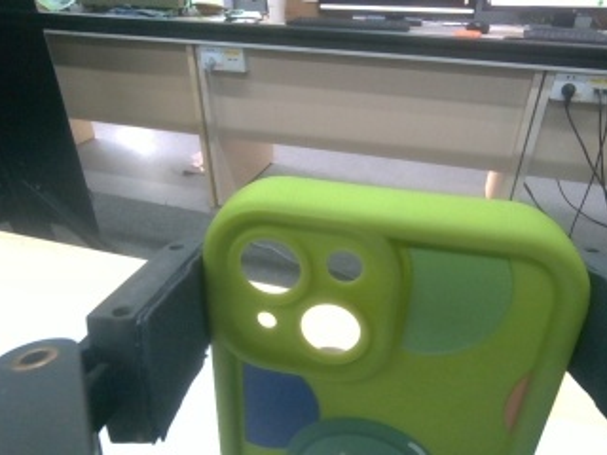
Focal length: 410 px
> Quick one: how much further out is the spot at [480, 29] than the spot at [152, 277] in cm?
Approximately 130.3 cm
> Q: distance between the lime-green phone case at [391, 323] and the spot at [277, 192] in cm?
Approximately 3.5 cm
> Guess how far the spot at [277, 192] is from the lens. (Unit: cm)
Approximately 8.5 cm
> How far does the lime-green phone case at [391, 323] lie from the point of view of this shot in cm?
Approximately 8.3 cm
